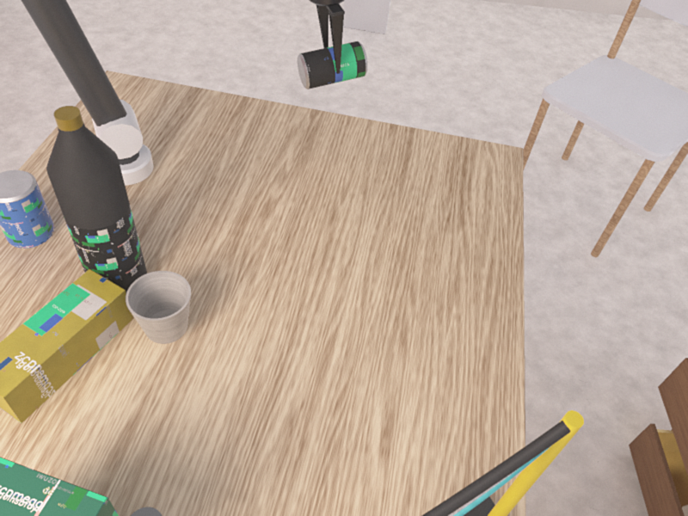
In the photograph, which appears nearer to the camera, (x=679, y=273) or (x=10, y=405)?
(x=10, y=405)

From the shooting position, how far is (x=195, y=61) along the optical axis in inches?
107.34

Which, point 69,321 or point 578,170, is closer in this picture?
point 69,321

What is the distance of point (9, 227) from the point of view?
3.058ft

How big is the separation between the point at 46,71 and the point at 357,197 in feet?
6.809

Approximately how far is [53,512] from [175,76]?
2.412m

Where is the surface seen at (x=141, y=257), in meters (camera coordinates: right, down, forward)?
(-0.311, -0.001, 0.915)

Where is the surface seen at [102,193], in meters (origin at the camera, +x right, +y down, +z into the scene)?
(-0.312, -0.084, 0.771)

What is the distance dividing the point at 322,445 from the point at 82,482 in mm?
300

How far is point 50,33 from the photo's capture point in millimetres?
867

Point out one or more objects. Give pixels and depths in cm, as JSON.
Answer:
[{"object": "box", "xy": [58, 342], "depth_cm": 78.3}, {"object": "can", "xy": [23, 211], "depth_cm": 91.6}, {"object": "cup", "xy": [160, 303], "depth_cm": 89.9}]

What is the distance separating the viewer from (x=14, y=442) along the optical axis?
0.762 metres

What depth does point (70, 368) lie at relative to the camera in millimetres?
818

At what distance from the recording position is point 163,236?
40.01 inches

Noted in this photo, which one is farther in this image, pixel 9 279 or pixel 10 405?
pixel 9 279

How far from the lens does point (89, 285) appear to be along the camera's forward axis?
0.847 metres

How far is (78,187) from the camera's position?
74.9 centimetres

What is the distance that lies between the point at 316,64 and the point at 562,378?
1.193 metres
